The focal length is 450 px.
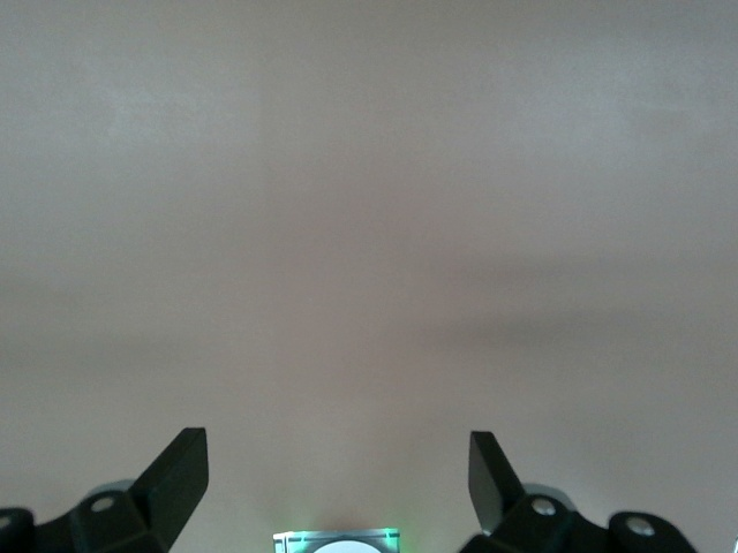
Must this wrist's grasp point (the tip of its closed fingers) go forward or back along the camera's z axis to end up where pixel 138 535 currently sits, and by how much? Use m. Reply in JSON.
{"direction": "back", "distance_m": 0.071}

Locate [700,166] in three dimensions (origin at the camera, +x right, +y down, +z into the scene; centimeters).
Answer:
(43.1, -14.7, 58.0)

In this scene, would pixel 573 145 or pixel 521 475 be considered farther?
pixel 521 475

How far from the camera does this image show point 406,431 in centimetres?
65.6

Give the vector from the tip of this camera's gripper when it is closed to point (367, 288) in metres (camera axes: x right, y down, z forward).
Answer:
(0.004, -0.046, 0.434)

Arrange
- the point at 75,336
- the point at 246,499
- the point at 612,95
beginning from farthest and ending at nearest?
the point at 246,499 > the point at 75,336 > the point at 612,95

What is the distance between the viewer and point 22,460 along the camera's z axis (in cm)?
63.6

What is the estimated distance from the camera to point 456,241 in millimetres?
588

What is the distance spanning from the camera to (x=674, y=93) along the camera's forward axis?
555mm

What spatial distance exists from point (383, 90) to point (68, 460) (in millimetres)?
676

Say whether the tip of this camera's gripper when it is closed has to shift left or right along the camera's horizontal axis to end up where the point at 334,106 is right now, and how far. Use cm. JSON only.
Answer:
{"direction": "left", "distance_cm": 3.4}

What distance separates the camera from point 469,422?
2.155 ft

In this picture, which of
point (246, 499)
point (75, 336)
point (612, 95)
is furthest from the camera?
point (246, 499)

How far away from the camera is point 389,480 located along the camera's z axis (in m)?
0.68

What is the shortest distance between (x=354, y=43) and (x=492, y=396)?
19.95 inches

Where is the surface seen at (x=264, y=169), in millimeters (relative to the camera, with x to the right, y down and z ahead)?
(-133, -135, 553)

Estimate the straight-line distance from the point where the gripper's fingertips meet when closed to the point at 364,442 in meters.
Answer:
0.53

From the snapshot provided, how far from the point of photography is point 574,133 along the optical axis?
0.56 metres

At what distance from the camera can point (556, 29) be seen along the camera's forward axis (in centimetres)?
52.9

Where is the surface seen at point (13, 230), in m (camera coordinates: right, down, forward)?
(-0.451, -0.060, 0.555)

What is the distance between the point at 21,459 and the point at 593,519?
87.1 centimetres

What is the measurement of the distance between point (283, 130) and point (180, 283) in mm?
239

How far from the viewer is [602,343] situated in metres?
0.64

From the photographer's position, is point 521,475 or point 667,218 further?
point 521,475

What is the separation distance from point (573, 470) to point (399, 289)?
405 millimetres
